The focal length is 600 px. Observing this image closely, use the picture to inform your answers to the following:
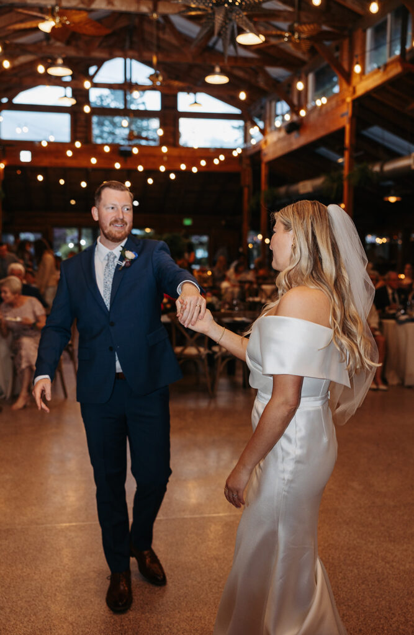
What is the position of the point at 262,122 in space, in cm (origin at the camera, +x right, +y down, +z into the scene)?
(163, -575, 1756)

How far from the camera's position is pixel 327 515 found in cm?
340

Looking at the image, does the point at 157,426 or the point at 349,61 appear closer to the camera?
the point at 157,426

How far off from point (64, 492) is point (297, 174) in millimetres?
15149

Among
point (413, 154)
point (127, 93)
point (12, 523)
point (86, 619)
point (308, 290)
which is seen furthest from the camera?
point (127, 93)

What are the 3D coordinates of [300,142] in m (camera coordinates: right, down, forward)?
(2.20, -4.14, 14.06)

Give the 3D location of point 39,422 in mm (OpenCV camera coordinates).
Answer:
(-1530, 960, 5438)

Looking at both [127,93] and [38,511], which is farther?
[127,93]

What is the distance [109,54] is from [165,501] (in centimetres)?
1216

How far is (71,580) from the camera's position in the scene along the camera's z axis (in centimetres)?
272

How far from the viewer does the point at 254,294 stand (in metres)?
11.3

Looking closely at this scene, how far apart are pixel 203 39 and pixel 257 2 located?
261 inches

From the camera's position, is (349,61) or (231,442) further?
(349,61)

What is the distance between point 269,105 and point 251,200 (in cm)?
274

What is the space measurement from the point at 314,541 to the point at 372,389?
5.39 metres

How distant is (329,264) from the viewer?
71.9 inches

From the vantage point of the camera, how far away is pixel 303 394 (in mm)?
1830

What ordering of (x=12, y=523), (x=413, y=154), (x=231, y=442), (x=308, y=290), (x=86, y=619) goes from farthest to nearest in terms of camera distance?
(x=413, y=154) > (x=231, y=442) > (x=12, y=523) > (x=86, y=619) > (x=308, y=290)

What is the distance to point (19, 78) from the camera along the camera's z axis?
15.3 m

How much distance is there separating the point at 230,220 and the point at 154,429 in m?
19.6

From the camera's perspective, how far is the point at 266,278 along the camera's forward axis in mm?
13898

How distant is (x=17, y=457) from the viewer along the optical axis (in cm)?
446

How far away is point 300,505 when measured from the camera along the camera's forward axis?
1.85 m
